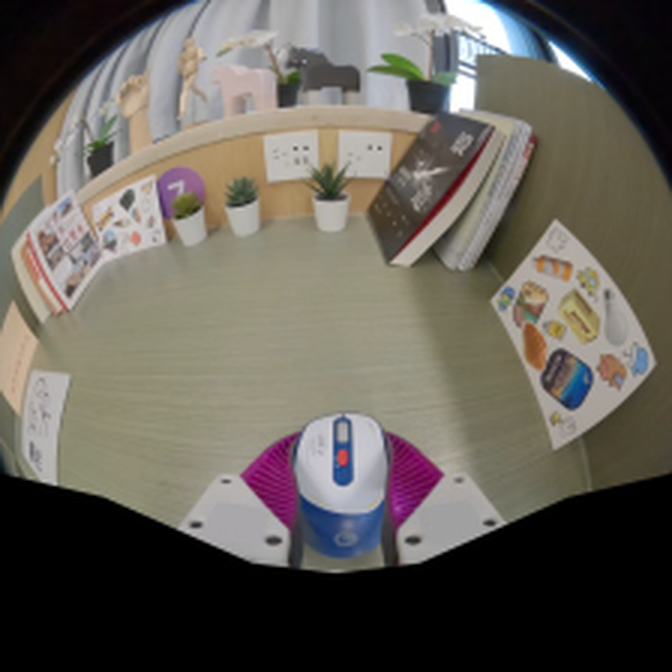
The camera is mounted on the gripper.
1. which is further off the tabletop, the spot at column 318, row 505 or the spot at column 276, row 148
The spot at column 276, row 148
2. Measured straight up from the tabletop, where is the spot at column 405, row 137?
0.157 m
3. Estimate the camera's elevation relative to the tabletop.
0.205 m
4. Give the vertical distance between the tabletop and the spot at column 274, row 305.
0.000 m
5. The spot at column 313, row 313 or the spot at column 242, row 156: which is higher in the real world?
The spot at column 242, row 156
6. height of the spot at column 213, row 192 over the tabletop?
0.072 m
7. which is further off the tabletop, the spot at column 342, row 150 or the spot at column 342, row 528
The spot at column 342, row 150
